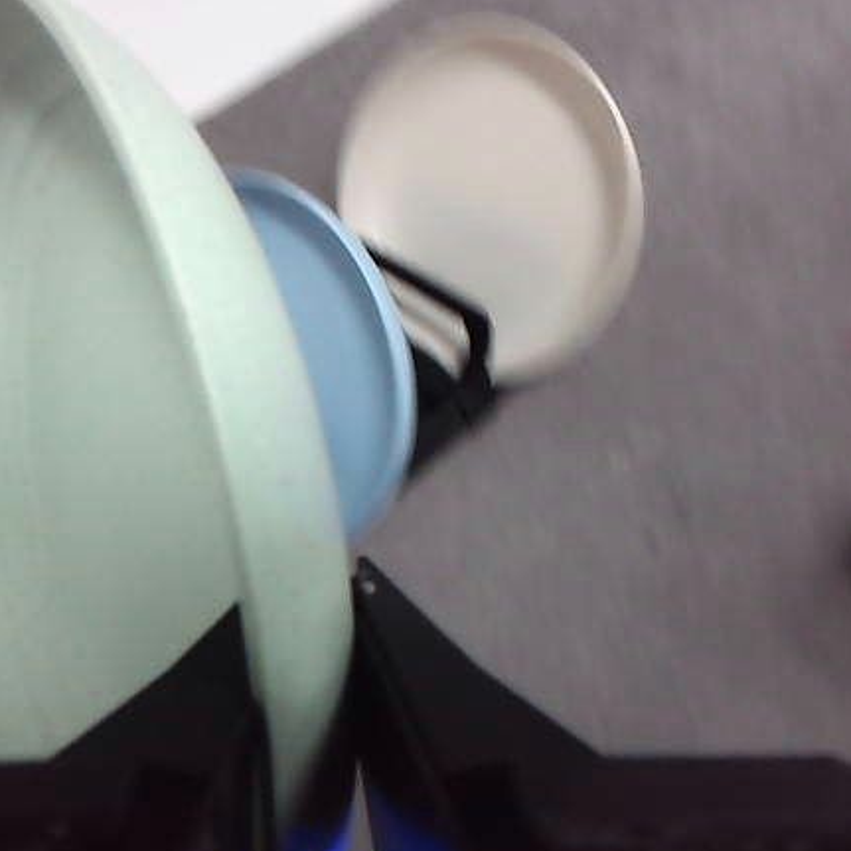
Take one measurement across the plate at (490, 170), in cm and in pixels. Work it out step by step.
Physical span ≈ 19.4 cm
Opposite edges: (389, 62), (619, 301)
Apparent span = √((619 - 389)² + (301 - 62)²) = 332 px
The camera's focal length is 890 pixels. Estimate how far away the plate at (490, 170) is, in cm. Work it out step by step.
Distance from the camera = focal length × physical span / apparent span = 890 × 19.4 / 332 = 52.0 cm
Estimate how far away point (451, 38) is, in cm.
50.6
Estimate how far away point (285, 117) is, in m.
0.759
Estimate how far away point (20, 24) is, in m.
0.163
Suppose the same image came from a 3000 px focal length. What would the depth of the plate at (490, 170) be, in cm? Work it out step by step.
Distance from the camera = focal length × physical span / apparent span = 3000 × 19.4 / 332 = 175.3 cm
